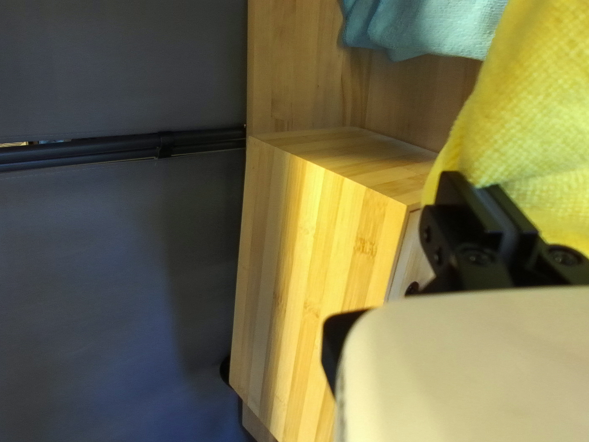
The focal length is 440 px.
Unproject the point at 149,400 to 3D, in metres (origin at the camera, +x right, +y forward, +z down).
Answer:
(-0.258, 0.767, 0.318)

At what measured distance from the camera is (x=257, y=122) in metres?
0.69

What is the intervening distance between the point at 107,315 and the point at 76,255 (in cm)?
11.5

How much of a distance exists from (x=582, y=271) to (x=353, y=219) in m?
0.24

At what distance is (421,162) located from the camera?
0.41 metres

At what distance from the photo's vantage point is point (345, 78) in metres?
0.53

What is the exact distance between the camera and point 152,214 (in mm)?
665

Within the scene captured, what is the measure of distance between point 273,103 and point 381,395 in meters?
0.62

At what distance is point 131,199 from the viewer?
2.087 ft

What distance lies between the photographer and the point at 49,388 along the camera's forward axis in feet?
2.10

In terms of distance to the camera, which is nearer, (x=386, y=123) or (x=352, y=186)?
(x=352, y=186)

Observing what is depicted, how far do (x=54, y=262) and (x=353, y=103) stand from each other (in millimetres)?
458

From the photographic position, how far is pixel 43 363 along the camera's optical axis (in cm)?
62.4

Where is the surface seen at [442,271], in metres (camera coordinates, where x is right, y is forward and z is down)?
(0.039, 0.114, 0.013)

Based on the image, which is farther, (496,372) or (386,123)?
(386,123)

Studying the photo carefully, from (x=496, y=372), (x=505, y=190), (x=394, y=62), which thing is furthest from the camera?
(x=394, y=62)

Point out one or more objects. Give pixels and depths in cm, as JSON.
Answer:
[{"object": "yellow towel", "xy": [567, 104], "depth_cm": 12.0}]

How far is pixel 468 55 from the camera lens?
13.88 inches
